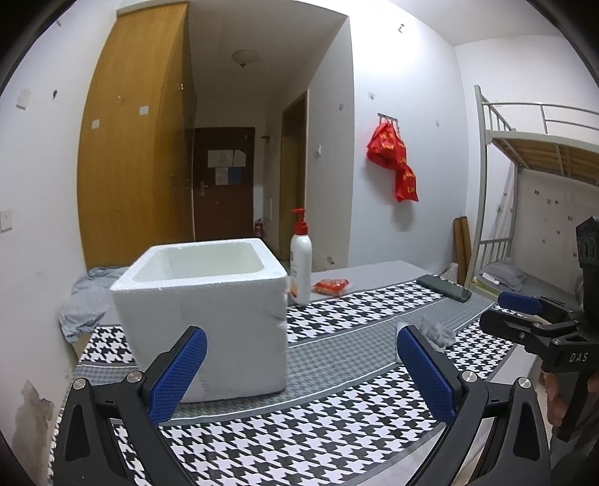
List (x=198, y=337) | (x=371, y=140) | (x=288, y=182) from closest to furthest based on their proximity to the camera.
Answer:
(x=198, y=337) → (x=371, y=140) → (x=288, y=182)

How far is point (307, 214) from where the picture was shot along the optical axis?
2.214 m

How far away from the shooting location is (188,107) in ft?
6.897

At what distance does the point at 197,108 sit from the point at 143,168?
288.7 centimetres

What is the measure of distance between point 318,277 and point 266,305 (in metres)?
0.421

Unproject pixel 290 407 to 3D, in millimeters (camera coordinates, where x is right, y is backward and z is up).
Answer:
(-13, -237, -178)

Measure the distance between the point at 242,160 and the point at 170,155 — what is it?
217.0 cm

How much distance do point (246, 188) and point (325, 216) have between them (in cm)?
233.3

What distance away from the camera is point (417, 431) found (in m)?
0.185

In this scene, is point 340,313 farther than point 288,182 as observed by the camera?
No

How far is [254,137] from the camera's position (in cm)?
348.6

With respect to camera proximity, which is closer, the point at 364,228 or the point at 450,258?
the point at 364,228

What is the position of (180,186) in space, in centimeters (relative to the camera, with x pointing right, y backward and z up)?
(-133.5, -221.1, 82.0)

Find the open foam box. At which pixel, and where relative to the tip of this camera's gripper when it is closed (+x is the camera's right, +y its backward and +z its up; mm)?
(202,310), offset (-90, -64, -12)

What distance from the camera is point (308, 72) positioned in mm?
1824

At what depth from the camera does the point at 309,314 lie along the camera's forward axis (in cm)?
45.2

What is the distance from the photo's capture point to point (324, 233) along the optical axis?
76.22 inches

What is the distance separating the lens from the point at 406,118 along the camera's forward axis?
146.3 cm
